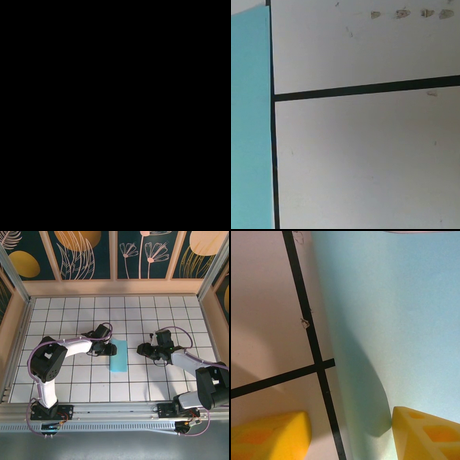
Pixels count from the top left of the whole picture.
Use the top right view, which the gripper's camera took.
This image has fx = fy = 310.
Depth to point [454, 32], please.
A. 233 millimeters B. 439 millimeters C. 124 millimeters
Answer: C.
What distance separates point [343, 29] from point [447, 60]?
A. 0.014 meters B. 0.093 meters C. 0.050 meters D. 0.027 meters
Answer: C.
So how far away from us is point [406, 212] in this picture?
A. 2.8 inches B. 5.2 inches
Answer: B.
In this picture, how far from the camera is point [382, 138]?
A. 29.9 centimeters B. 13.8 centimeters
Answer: B.
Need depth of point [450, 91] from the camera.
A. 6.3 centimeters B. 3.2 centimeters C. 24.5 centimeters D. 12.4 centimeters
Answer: D.
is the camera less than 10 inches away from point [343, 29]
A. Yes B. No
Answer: A.
